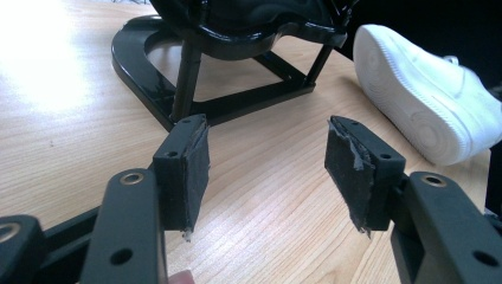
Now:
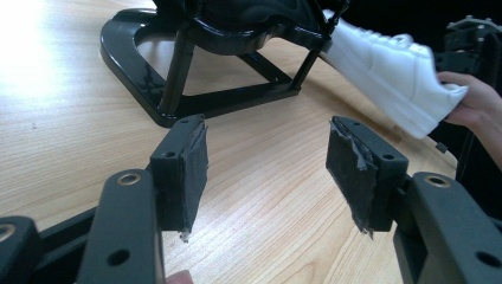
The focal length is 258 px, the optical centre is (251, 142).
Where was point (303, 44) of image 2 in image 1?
[315, 40]
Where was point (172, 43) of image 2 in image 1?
[182, 47]
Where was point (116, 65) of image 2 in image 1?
[127, 76]
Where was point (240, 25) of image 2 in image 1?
[248, 28]
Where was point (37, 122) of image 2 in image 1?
[54, 139]
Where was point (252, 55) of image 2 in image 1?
[263, 53]
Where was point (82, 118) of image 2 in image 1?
[96, 133]
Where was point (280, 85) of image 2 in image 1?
[293, 83]
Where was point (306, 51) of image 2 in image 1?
[319, 45]
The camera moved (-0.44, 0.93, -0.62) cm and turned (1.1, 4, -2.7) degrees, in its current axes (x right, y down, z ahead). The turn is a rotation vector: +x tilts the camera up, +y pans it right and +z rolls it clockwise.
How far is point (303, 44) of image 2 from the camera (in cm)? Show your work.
Same point in image 1: (315, 40)
Lens distortion: small
Corrected for the turn = (315, 40) rotated by (-1.1, -4, 2.7) degrees = (300, 50)
Parallax in y = 50 − 44 = 6 px, too small to triangulate
Estimated depth ≈ 32.0 cm
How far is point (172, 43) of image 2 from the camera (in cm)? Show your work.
Same point in image 1: (182, 47)
Lens distortion: small
Corrected for the turn = (182, 47) rotated by (-1.1, -4, 2.7) degrees = (167, 47)
Parallax in x = 167 − 172 = -5 px, too small to triangulate
Estimated depth ≈ 38.5 cm
